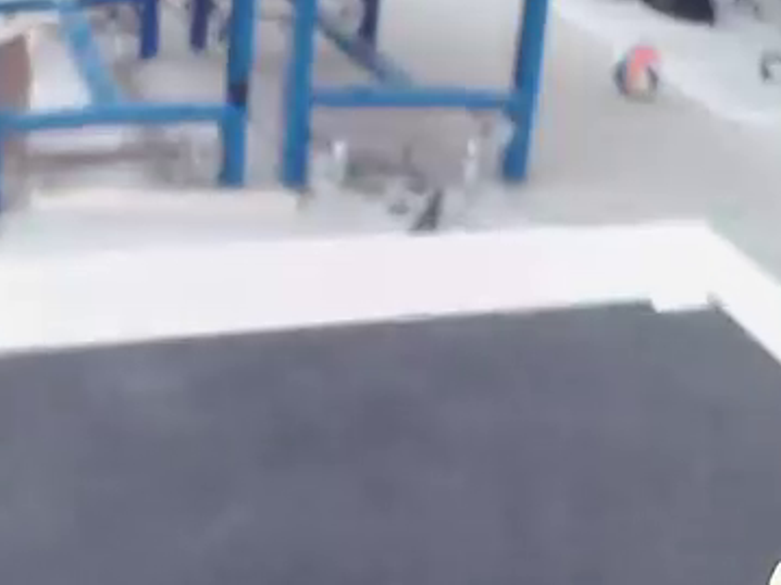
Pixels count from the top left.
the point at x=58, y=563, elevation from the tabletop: 0 mm.
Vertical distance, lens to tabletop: 438 mm.
